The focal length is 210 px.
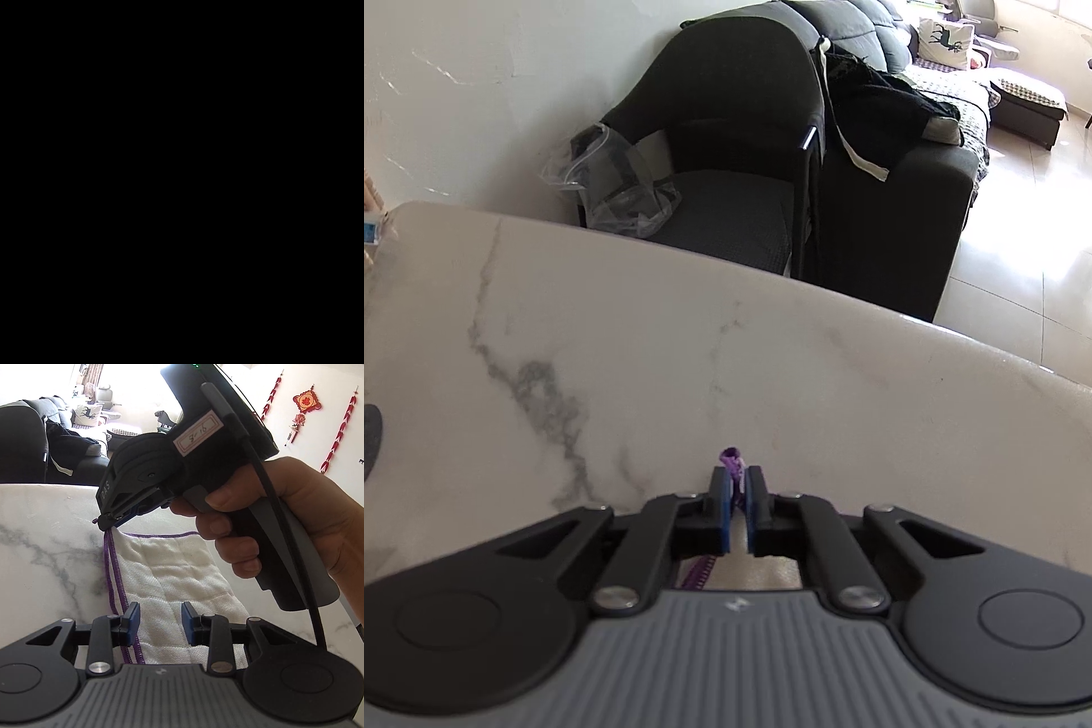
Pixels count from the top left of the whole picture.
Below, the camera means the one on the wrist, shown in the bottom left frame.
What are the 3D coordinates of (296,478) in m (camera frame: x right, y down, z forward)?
(0.066, -0.039, 0.102)

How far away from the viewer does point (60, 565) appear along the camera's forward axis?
0.617 feet

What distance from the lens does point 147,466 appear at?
116 millimetres

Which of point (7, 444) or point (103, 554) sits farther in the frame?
point (7, 444)

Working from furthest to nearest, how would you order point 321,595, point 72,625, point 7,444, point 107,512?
point 7,444 > point 107,512 > point 321,595 > point 72,625

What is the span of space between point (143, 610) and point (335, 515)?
178 mm

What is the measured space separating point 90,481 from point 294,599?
40.81 inches

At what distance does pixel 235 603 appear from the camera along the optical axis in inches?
9.51

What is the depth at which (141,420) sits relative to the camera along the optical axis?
393.8 centimetres

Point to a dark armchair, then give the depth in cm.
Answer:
[9, 445], 58.5 cm

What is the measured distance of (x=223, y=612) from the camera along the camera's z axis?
0.223m

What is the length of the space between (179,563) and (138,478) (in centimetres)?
15.1

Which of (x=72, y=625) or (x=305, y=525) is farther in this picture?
(x=305, y=525)

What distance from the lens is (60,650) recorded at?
5.9 cm

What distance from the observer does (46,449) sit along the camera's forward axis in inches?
25.07

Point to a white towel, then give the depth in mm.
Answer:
(175,576), 240 mm

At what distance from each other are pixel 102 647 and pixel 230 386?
5.42 inches

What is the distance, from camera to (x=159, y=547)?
270mm

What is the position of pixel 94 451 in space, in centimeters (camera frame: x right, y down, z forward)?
(-44.6, -50.9, 94.8)

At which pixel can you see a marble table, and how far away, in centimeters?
(13, 566), 16.0 centimeters
